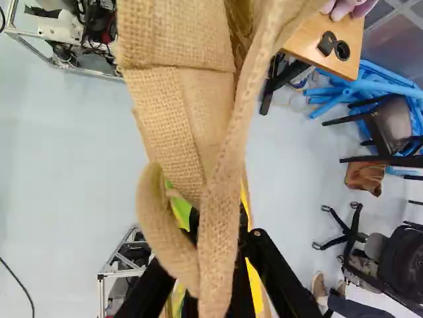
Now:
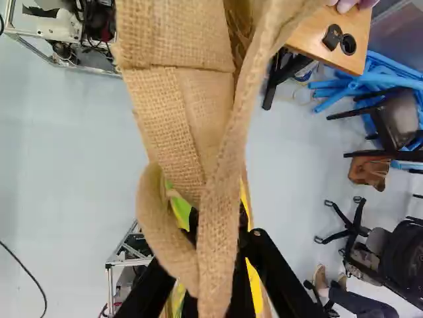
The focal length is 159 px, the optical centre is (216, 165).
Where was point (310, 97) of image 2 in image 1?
[306, 104]
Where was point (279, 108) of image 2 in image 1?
[275, 114]
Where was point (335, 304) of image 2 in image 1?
[334, 313]
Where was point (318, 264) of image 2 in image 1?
[317, 271]
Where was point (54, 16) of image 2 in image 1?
[56, 17]
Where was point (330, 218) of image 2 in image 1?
[328, 223]
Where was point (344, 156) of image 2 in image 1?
[340, 161]
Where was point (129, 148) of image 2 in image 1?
[126, 150]
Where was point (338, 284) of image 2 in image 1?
[337, 292]
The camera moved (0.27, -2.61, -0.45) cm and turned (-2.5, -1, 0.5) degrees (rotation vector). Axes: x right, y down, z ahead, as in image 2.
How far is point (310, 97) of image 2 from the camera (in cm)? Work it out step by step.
Same point in image 1: (306, 104)
Lens distortion: small
Without the rotation = (306, 104) rotated by (2.5, 1, -0.5) degrees = (311, 94)
Disparity in y = 94 − 97 = -3 px, too small to triangulate
Depth ≈ 141.3 cm
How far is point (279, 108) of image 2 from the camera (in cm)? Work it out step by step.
Same point in image 1: (275, 114)
Lens distortion: small
Without the rotation = (275, 114) rotated by (2.5, 1, -0.5) degrees = (279, 105)
Disparity in y = 105 − 108 = -3 px, too small to triangulate
Depth ≈ 136.0 cm
